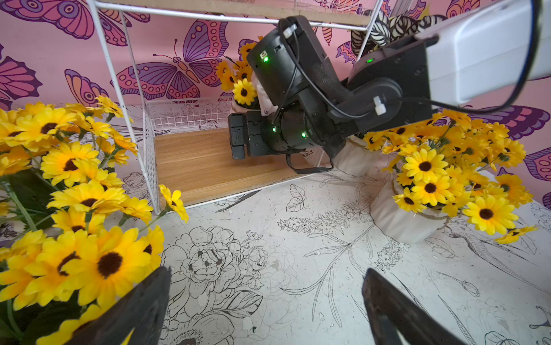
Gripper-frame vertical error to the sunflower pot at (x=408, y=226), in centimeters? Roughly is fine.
down by 12
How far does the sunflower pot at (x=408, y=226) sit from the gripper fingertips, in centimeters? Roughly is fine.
29
